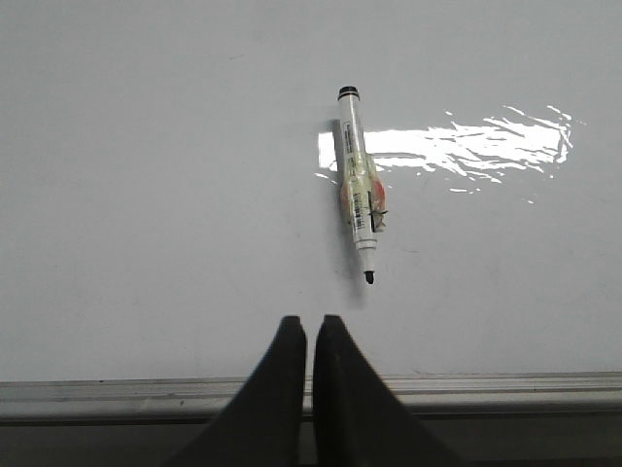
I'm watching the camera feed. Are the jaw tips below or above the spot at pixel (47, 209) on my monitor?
below
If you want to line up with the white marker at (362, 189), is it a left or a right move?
right
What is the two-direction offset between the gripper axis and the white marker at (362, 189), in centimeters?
right: 3.5, then down: 2.0
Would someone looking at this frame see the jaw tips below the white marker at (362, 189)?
yes
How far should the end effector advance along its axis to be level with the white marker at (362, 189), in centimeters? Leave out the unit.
19.3
